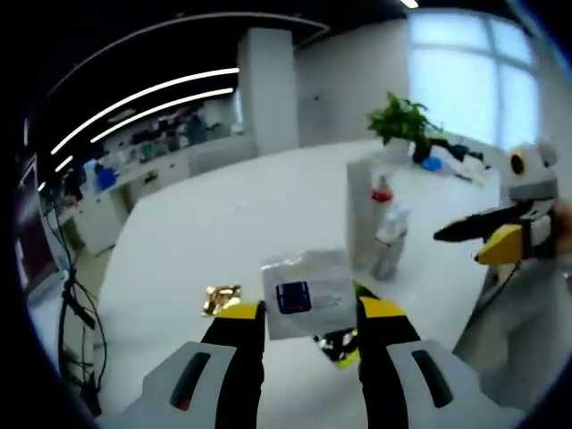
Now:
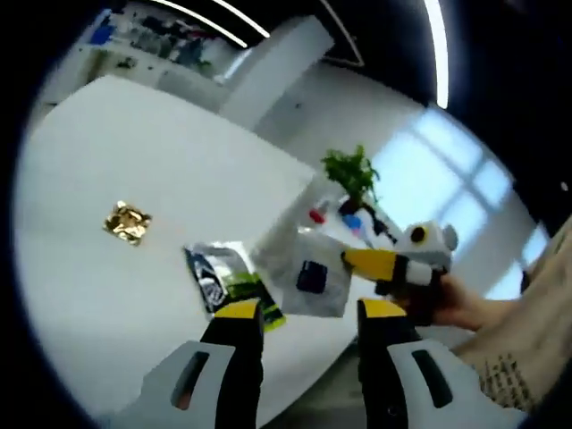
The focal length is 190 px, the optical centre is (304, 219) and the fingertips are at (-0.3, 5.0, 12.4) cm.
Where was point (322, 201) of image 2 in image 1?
[376, 177]
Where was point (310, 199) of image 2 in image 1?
[364, 183]
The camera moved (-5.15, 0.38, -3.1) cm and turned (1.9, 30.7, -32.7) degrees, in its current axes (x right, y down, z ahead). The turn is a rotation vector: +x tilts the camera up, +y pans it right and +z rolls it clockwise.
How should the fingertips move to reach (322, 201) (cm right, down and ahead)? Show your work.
In image 1: (376, 177)
Lens distortion: too large to triangulate
Depth: about 31.7 cm
Right of the camera = (x - centre x) * depth / focal length = (322 - 304) * 31.7 / 190 = 3.0 cm
Down from the camera = (y - centre y) * depth / focal length = (201 - 219) * 31.7 / 190 = -3.0 cm
Offset = (right, down, depth) - fingertips = (3.0, -3.0, 31.7) - (-0.3, 5.0, 12.4) = (3.3, -8.0, 19.3) cm
Between the fingers? no
